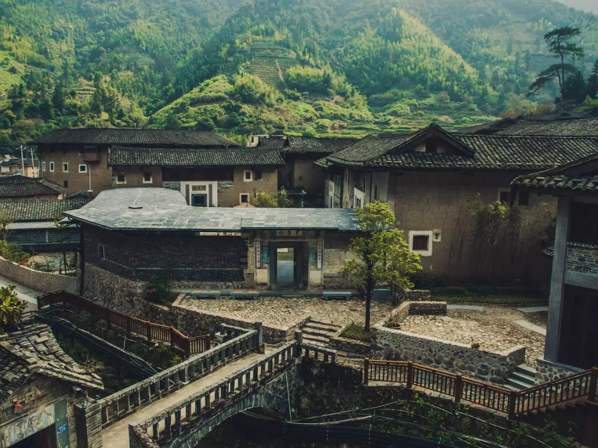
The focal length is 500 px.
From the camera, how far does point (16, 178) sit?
42996 mm

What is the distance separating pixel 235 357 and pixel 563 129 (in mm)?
24875

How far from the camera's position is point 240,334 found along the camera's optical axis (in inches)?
610

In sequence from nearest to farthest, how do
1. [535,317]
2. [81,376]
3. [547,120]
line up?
[81,376] → [535,317] → [547,120]

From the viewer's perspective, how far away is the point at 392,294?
1906 cm

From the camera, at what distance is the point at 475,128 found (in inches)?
1929

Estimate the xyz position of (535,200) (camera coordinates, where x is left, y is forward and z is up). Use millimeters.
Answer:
(-9655, 20535, 967)

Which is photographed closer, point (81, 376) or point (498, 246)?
point (81, 376)

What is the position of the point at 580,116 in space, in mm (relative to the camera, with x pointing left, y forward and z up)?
(-25168, 45031, 9592)

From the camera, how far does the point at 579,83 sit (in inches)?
2255

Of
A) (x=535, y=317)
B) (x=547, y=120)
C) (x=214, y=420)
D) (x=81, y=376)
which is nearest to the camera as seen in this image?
(x=81, y=376)

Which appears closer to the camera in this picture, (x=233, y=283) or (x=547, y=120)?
(x=233, y=283)

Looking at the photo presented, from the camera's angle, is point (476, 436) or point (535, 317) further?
point (535, 317)

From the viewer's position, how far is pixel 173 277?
19705mm

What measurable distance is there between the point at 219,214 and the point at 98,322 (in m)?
6.63

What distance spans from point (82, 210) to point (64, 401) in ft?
53.2

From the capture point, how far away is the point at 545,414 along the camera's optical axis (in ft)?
37.0

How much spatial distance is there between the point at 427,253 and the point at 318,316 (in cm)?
582

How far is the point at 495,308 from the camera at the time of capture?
18.3 meters

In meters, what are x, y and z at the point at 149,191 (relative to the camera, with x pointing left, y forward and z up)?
(9.33, 30.92, 2.05)

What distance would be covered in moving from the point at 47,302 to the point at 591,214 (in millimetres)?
21332

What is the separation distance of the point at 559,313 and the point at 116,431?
10.3 meters

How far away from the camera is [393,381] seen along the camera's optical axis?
528 inches
